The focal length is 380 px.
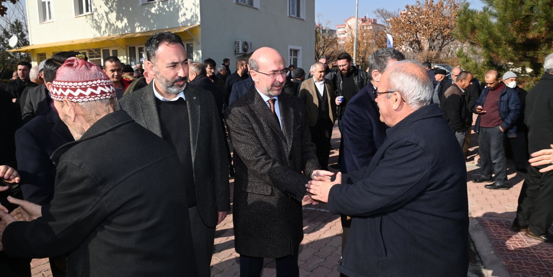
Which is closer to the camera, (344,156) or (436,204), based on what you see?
(436,204)

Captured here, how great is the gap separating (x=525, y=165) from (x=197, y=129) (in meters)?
7.53

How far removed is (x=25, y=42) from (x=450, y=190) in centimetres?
3090

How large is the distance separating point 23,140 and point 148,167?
1.37 m

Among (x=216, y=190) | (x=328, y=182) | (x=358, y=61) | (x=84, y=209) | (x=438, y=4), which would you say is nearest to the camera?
(x=84, y=209)

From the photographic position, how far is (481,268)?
4148 millimetres

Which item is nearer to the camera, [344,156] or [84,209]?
[84,209]

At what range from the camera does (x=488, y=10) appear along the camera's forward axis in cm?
870

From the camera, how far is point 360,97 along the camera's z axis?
10.7 feet

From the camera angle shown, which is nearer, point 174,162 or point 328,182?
point 174,162

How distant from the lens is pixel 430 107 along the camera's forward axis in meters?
2.09

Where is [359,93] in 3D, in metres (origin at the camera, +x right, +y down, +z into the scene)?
(0.73, -0.39, 3.36)

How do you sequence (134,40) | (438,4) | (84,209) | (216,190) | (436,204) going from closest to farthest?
1. (84,209)
2. (436,204)
3. (216,190)
4. (134,40)
5. (438,4)

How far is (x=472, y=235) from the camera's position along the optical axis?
16.4ft

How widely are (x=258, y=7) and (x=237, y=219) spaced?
16264mm

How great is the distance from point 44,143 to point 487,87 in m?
7.47

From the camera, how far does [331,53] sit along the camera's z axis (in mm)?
36781

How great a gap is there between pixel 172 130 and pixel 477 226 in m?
4.50

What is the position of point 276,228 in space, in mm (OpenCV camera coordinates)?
(2, 692, 2926)

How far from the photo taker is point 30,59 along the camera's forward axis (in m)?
23.3

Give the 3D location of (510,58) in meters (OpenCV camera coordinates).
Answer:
(5.15, -1.76, 8.37)

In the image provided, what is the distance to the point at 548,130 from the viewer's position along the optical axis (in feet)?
15.4

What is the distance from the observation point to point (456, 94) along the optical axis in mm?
7648
